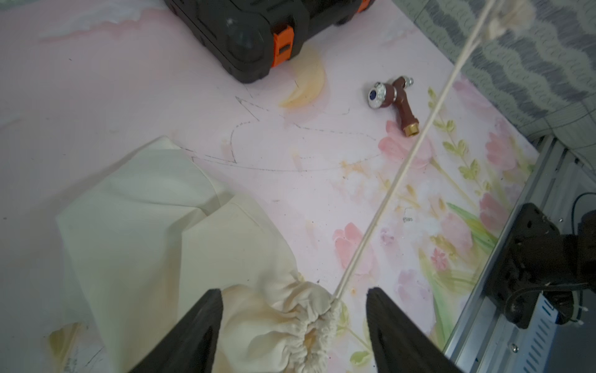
1. How far in front of the end effector tip, along its axis, is the orange latch at (284, 38)? Measure in mm. Answer in a sentence.
That'd be 285 millimetres.
2. Would moving the gripper 500 millimetres in its pointing direction leave it still before the tool case at (253, 33)? Reply YES or NO.
NO
3. Please find the distance between the cream cloth at (158, 218) and the gripper's fingertips. Measure in mm. Answer in a sentence.
The fingertips are 162 millimetres from the cream cloth at (158, 218).
